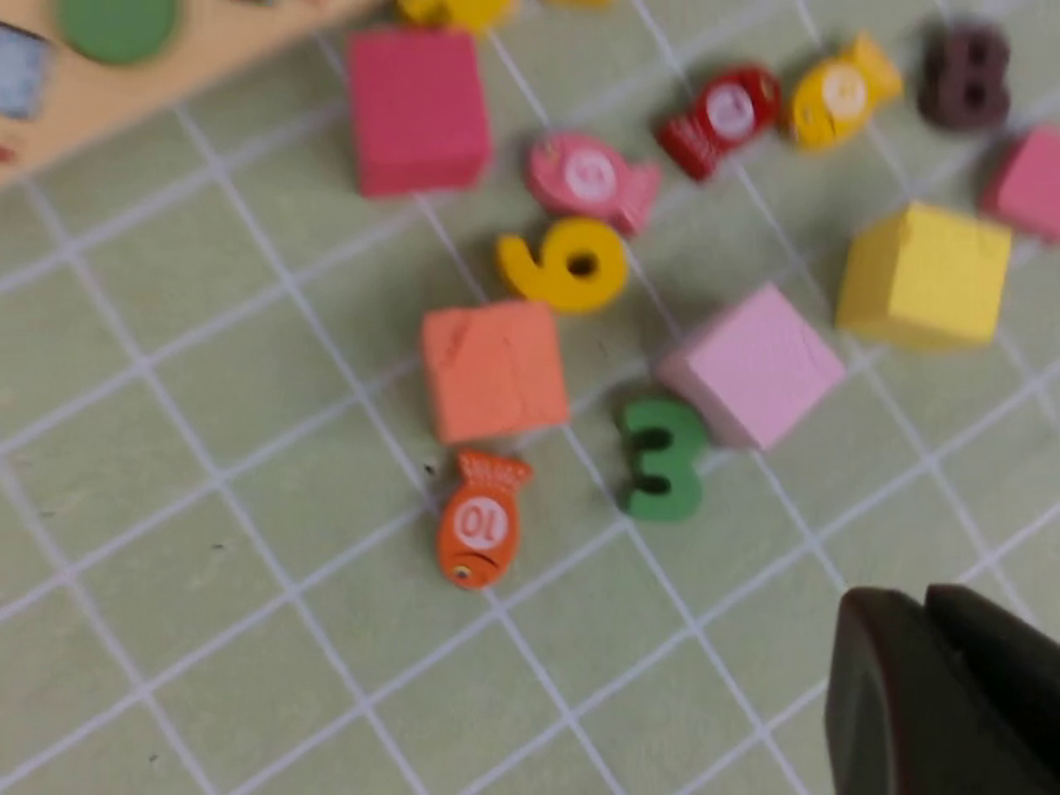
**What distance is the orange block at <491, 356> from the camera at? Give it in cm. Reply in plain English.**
I'd say 29.3 centimetres.

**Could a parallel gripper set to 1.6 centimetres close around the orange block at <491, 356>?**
No.

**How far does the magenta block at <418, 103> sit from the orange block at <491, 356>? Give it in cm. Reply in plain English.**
8.0 centimetres

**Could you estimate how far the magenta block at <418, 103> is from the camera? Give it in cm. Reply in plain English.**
I'd say 30.3 centimetres.

